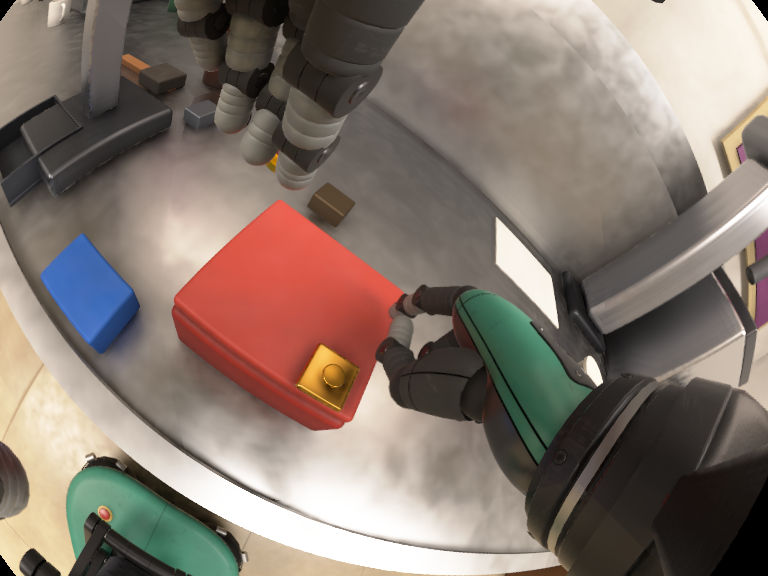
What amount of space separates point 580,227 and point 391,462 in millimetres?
838

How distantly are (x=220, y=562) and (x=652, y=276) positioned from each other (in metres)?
1.431

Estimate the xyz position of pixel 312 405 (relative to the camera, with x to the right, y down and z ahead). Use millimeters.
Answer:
(-50, 81, 179)

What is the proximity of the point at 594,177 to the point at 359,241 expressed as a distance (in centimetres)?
70.6

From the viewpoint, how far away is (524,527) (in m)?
0.284

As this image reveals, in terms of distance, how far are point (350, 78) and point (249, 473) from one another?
0.256m

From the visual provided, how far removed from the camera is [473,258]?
53.0cm

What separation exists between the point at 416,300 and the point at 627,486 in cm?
15.8

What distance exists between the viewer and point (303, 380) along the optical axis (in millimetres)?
163

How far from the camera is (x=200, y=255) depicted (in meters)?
0.241

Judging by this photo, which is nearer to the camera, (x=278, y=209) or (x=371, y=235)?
(x=278, y=209)

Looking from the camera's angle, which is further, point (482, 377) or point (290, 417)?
point (290, 417)

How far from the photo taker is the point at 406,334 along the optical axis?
0.555ft

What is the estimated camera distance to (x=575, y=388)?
0.221 feet

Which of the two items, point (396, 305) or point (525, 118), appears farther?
point (525, 118)

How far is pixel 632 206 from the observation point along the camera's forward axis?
1.926 ft

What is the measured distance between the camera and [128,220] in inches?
8.01

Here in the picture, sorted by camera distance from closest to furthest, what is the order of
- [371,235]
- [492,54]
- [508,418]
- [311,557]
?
[508,418]
[371,235]
[492,54]
[311,557]

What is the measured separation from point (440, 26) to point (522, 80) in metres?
0.245

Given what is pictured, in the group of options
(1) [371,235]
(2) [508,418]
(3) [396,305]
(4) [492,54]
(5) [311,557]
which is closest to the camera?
(2) [508,418]

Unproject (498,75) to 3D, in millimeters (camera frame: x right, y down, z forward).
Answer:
(285, -530, 521)

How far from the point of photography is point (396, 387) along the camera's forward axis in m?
0.125

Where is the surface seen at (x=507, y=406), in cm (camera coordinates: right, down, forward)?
(3.6, 3.5, 7.2)
